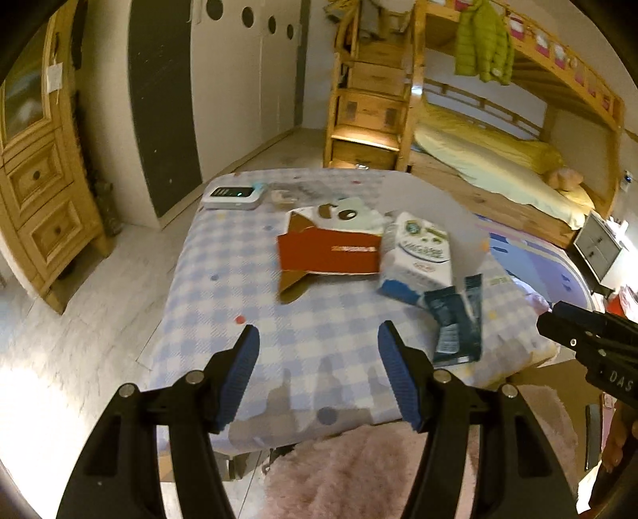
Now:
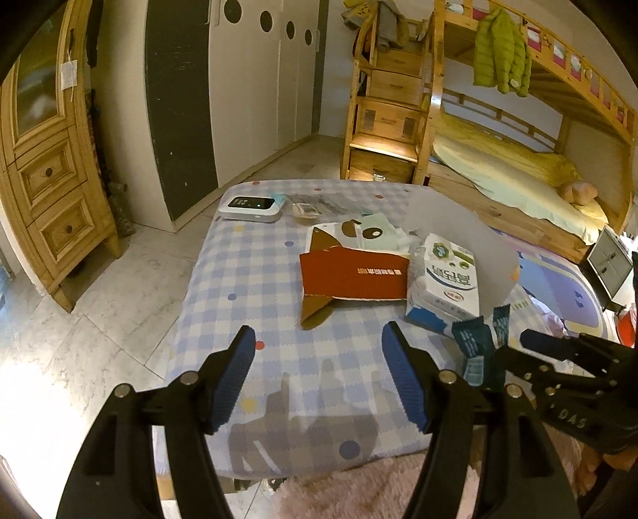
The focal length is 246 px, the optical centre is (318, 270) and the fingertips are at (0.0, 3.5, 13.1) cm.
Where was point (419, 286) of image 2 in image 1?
[390, 259]
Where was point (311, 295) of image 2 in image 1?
[287, 270]
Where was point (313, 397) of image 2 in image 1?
[292, 368]
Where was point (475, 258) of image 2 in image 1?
[448, 234]
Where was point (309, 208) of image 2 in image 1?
[287, 194]
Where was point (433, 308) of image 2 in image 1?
[405, 279]
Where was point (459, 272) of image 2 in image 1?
[432, 246]
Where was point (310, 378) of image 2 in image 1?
[288, 349]
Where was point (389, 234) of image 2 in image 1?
[364, 215]
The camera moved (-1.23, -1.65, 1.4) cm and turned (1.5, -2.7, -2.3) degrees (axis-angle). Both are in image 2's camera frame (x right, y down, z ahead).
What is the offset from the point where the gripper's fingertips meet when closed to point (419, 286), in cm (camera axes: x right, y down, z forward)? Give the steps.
Same point in image 1: (390, 259)
Lens distortion: too large to triangulate
Depth: about 20.9 cm
Right of the camera: about 9.2 cm
Down from the camera: about 1.4 cm
Offset = (right, down, depth) - fingertips = (9.2, 1.4, 20.9) - (0.0, 3.5, 13.1) = (9.2, -2.1, 7.8) cm
If I closed now, would that point be between the fingertips? no
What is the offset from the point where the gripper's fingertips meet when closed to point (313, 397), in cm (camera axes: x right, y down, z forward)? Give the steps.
Same point in image 1: (292, 368)
Lens distortion: too large to triangulate
Depth: about 17.2 cm
Right of the camera: about -0.3 cm
Down from the camera: about 9.8 cm
Offset = (right, down, depth) - fingertips = (-0.3, 9.8, 17.2) - (0.0, 3.5, 13.1) = (-0.3, 6.3, 4.1) cm
If I closed now, would that point be between the fingertips? no
